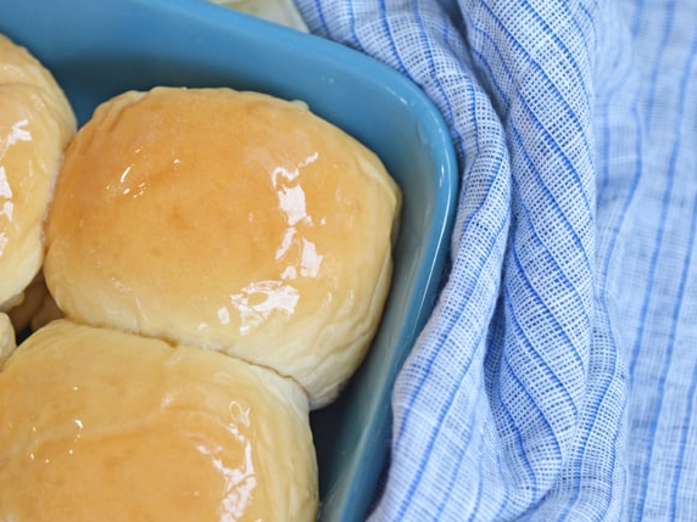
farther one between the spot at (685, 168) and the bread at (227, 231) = The spot at (685, 168)
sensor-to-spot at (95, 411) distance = 34.8 cm
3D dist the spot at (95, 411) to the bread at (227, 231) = 4.7 cm
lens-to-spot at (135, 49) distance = 39.7 cm
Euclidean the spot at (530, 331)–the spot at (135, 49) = 11.1 cm
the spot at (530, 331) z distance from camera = 36.5 cm
